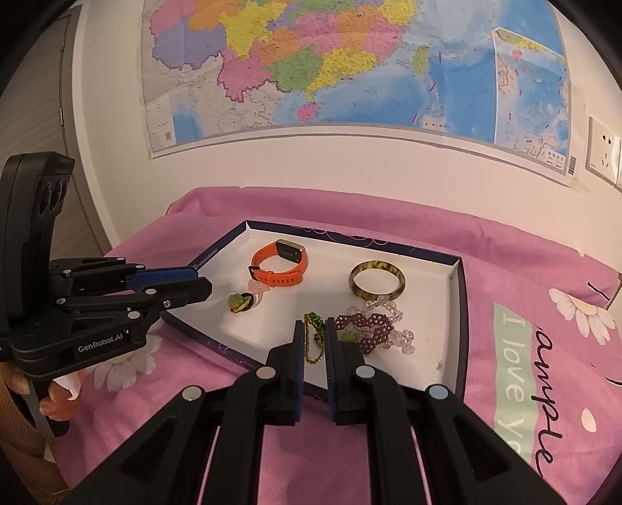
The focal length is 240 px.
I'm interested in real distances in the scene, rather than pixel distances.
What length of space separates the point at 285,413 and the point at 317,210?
0.347 meters

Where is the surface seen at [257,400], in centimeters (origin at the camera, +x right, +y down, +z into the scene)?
(-1.6, 4.0, 6.3)

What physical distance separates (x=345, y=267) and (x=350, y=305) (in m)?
0.060

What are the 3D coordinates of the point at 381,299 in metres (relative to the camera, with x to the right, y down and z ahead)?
(0.066, 0.029, 0.222)

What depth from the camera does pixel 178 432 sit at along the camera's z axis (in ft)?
0.148

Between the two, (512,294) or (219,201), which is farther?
(219,201)

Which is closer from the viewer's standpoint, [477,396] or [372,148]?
[477,396]

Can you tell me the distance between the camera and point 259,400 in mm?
64

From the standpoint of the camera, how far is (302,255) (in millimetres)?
275

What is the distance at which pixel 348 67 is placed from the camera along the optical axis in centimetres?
24.2

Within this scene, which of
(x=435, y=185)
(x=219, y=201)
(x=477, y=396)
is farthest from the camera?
(x=219, y=201)

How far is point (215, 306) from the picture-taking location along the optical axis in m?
0.246

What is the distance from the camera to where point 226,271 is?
0.966 feet

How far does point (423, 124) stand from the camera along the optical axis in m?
0.255

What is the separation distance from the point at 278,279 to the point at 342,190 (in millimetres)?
199

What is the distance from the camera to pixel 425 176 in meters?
0.298

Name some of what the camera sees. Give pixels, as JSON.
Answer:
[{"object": "green beaded chain", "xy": [313, 336]}]

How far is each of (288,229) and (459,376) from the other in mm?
265
